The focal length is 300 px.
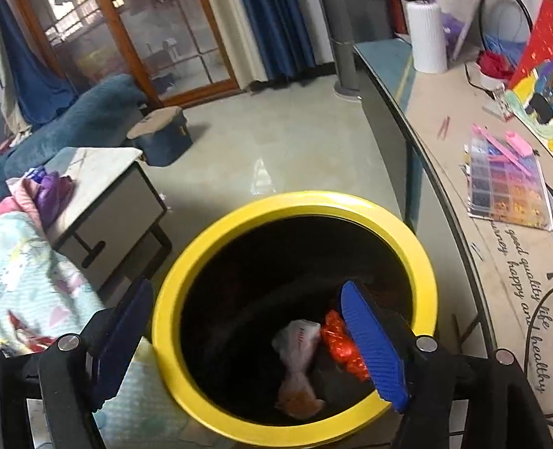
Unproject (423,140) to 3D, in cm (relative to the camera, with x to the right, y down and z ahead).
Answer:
(27.3, -14.9, 49.1)

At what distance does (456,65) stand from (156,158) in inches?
58.10

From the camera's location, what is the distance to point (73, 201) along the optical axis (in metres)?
0.719

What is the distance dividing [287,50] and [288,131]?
0.614 meters

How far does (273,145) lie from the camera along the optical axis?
4.674 ft

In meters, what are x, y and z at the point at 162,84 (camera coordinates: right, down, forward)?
(-0.949, -1.178, 2.213)

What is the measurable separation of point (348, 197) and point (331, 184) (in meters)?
0.827

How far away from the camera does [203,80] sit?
7.101 ft

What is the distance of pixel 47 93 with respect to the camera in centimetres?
177.7

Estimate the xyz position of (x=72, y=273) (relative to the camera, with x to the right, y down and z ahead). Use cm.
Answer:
(-26.0, 6.9, 32.0)

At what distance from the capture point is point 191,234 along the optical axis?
1.137 metres

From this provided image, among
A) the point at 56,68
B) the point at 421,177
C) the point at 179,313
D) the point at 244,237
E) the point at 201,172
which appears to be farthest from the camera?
the point at 56,68

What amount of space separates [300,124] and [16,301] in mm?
1453

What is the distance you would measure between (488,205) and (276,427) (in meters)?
0.360

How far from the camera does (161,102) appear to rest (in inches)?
88.68

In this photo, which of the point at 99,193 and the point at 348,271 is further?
the point at 99,193

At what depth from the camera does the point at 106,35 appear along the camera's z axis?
179.9 cm

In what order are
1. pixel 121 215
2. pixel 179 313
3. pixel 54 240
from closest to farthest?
pixel 179 313
pixel 54 240
pixel 121 215

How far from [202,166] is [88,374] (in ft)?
4.833

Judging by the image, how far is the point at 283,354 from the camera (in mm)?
445

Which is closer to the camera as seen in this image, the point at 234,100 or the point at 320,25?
the point at 320,25

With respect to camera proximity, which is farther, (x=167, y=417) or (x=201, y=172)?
(x=201, y=172)

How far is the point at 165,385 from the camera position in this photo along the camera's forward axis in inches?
8.85
